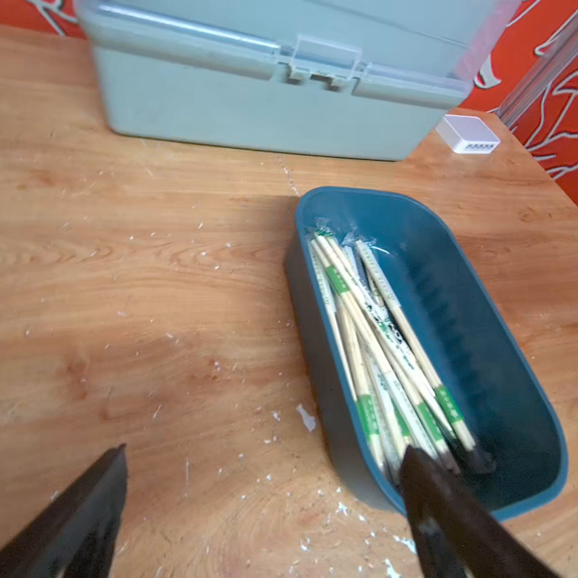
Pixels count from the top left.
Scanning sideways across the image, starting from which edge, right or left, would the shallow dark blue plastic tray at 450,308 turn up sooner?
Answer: right
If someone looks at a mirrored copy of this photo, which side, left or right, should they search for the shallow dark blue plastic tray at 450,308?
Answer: left
